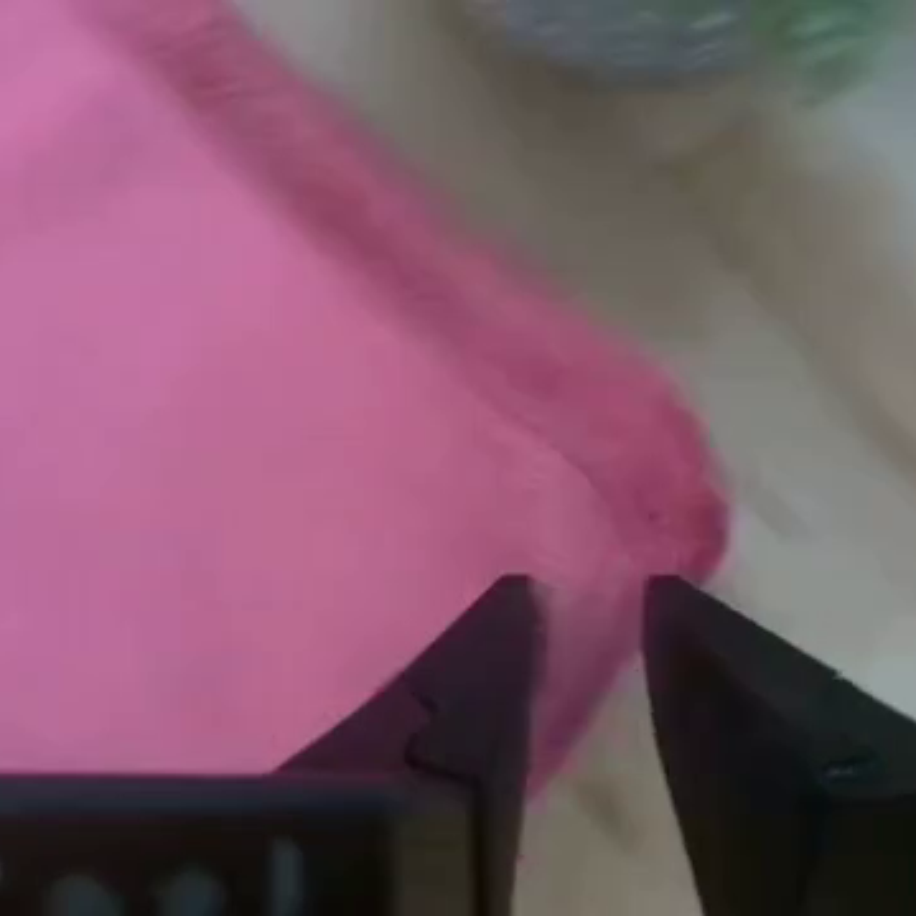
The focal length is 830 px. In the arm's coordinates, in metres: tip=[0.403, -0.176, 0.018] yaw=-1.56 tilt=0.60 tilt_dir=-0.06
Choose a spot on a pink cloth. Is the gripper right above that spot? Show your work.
Pink cloth: at (146, 421)
Where the gripper would land: (566, 614)
Error right in the image ≈ -0.071 m
Error up in the image ≈ 0.033 m
Image right, in the arm's axes = (cos(yaw), sin(yaw)) = (cos(-1.56), sin(-1.56)) = (0.011, -1.000)
Image up, in the arm's axes = (-sin(yaw), cos(yaw)) = (1.000, 0.011)
Move = error right × image right + error up × image up = -0.071 × (0.011, -1.000) + 0.033 × (1.000, 0.011) = (0.032, 0.071) m
New position = tip + move = (0.403, -0.176) + (0.032, 0.071) = (0.435, -0.105) m
Distance to move = √(0.032² + 0.071²) = 0.078 m
Lined up (within 0.02 m)? 0.078 ≥ 0.02, so no
